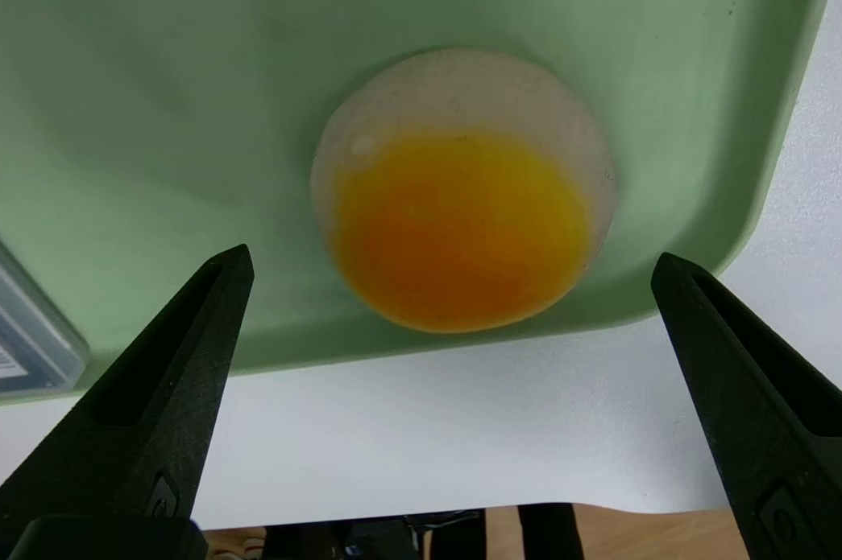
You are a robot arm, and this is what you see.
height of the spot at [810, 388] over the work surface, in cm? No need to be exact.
7 cm
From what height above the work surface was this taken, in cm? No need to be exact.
12 cm
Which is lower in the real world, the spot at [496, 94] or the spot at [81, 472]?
the spot at [496, 94]
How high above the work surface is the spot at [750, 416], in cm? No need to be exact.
7 cm
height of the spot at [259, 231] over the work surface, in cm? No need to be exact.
0 cm
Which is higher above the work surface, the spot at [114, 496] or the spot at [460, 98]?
the spot at [114, 496]
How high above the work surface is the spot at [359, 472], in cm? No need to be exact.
0 cm
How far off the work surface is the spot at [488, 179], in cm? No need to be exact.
3 cm
